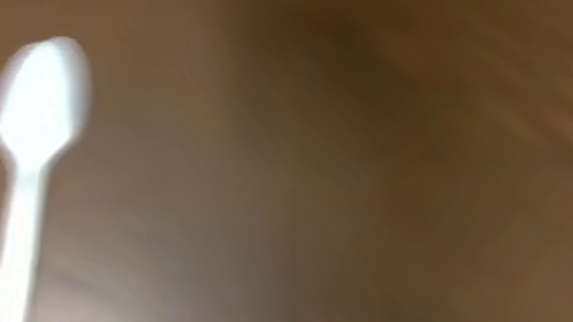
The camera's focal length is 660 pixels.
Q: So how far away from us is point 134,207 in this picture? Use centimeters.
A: I'd say 33.5 cm.
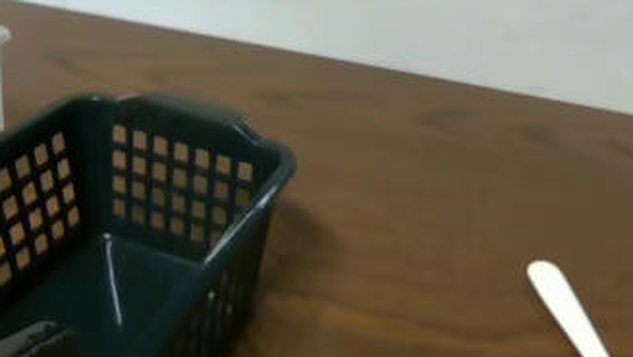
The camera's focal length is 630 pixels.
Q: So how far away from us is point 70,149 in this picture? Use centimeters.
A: I'd say 32.2 cm.
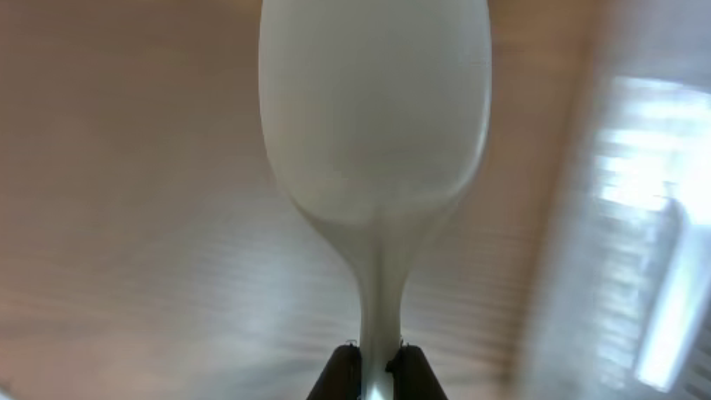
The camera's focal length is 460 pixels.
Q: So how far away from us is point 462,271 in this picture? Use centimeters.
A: I'd say 26.3 cm.
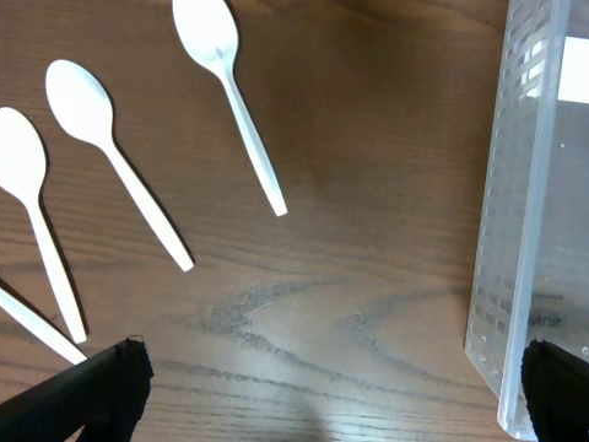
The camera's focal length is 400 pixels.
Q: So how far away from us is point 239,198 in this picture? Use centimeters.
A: I'd say 28.3 cm.
